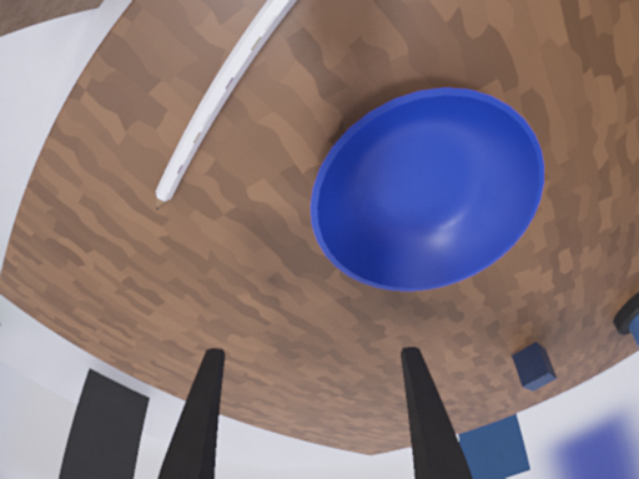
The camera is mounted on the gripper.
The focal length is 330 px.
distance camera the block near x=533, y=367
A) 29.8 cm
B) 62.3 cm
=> A
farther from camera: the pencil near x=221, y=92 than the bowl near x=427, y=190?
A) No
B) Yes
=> A
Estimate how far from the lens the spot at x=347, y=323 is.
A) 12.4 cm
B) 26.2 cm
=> B
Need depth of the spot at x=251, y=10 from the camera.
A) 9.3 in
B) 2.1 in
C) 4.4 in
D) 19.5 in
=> C
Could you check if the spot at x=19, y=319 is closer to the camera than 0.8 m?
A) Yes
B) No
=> B
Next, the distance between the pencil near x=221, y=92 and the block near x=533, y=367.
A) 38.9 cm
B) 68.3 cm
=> A
